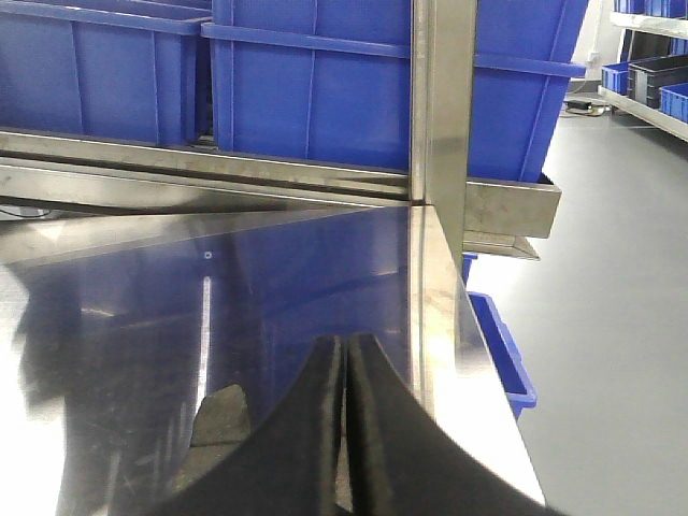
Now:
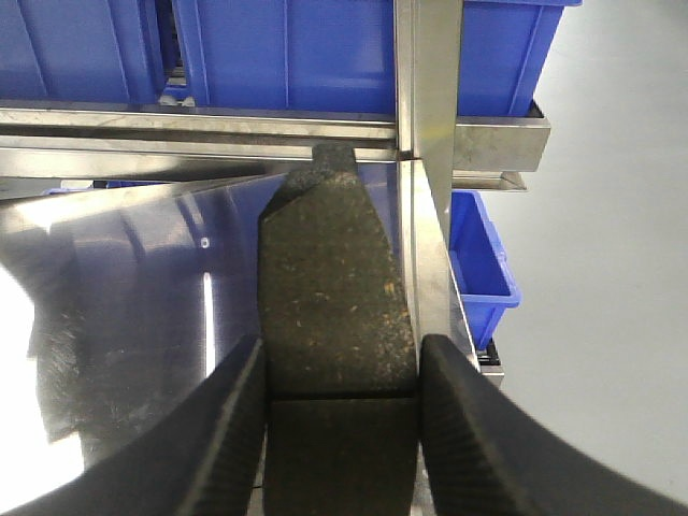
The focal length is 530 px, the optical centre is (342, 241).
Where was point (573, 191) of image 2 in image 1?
[589, 323]
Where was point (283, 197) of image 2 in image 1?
moved
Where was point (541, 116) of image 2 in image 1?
[550, 183]
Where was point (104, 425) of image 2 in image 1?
[71, 385]
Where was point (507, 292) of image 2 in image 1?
[524, 391]
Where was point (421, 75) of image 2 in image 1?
[434, 119]
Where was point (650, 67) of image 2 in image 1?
[658, 218]
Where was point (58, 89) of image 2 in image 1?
[94, 129]
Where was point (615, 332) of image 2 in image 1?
[645, 469]
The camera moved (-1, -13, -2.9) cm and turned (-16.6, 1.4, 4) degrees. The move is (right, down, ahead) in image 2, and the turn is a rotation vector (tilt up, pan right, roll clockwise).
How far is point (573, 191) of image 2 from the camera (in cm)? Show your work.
Match in image 1: (589, 323)
Lens distortion: small
Without the rotation = (589, 323) rotated by (16.6, -1.4, -4) degrees = (574, 151)
Disparity in y = 151 - 191 = -40 px
Pixels from centre = 151 - 241 = -90 px
Depth = (focal length * move down - pixels from centre * move ahead) / disparity = (530 * (-13) - (-90) * (-2.9)) / (-40) = (-6890 - 261) / (-40) = -7151 / (-40) = 178.8 cm
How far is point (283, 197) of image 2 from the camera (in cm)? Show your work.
Match in image 1: it moved, so can't triangulate
Estimated depth ~ 12.8 cm
